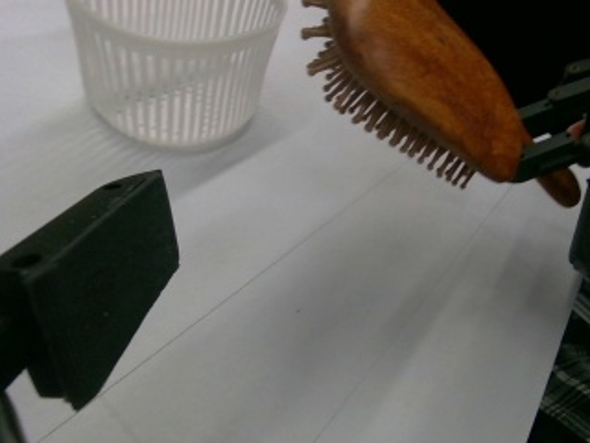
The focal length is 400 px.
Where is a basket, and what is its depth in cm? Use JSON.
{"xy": [174, 54], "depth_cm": 22.1}
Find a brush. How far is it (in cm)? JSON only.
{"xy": [439, 119], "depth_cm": 17.1}
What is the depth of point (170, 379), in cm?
20.6
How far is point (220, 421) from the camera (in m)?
0.203
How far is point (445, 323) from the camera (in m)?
0.293
